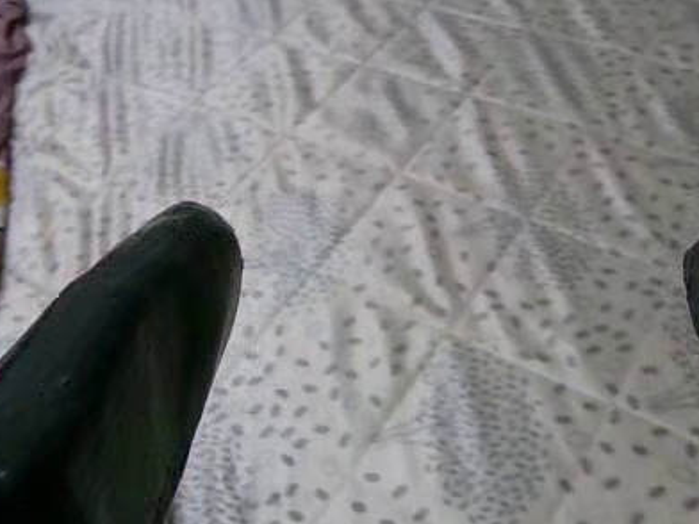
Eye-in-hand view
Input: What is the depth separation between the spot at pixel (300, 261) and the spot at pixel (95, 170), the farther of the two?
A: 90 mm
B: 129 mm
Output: A: 90 mm
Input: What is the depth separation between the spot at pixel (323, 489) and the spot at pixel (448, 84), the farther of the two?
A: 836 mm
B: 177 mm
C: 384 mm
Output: B: 177 mm
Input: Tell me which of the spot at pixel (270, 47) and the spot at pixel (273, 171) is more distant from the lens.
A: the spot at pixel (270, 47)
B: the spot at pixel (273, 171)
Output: A: the spot at pixel (270, 47)
